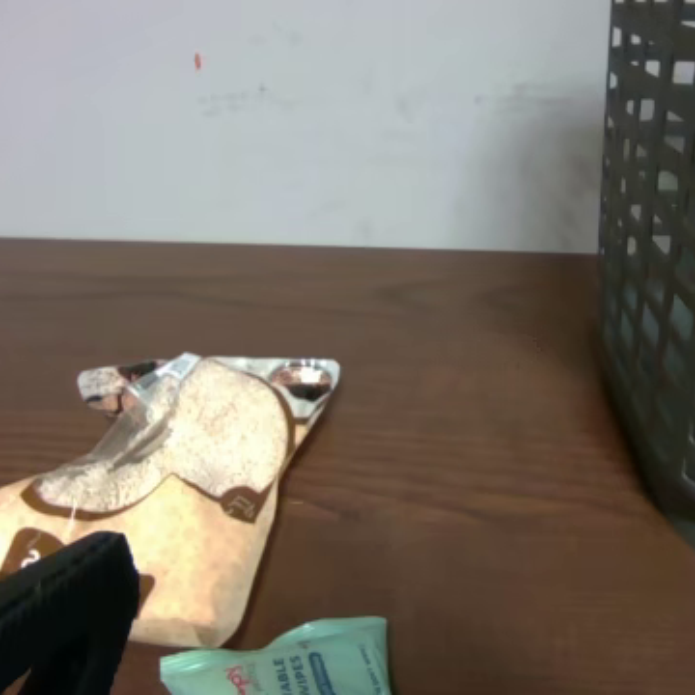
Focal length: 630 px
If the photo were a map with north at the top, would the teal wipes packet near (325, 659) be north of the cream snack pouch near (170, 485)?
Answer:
No.
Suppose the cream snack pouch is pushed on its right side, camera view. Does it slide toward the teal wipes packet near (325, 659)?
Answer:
No.
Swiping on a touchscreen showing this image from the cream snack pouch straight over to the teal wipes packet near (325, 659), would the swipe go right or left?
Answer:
Right.
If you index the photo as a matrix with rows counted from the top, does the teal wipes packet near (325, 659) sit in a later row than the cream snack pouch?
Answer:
Yes.
